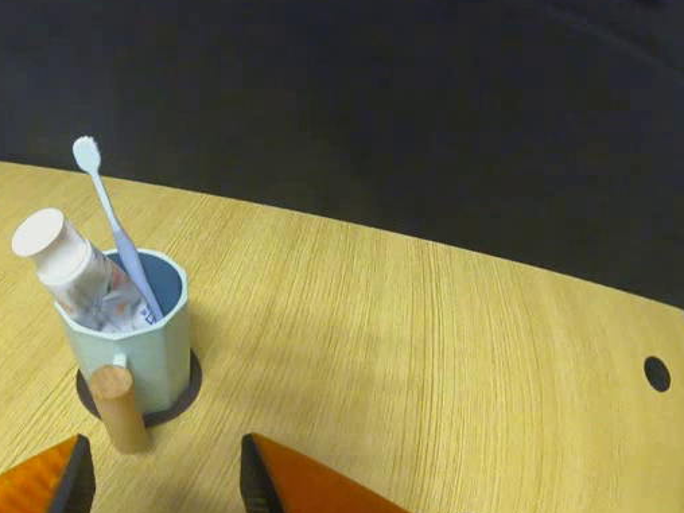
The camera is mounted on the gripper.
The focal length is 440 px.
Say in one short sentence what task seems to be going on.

The gripper seems to be reaching for the mug by its wooden handle.

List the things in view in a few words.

mug, toothbrush, white-capped tube, wooden table, dark round spots, orange gripper fingers

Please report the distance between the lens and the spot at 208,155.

about 44.0 centimeters

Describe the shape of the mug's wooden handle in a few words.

a straight, round-ended cylinder

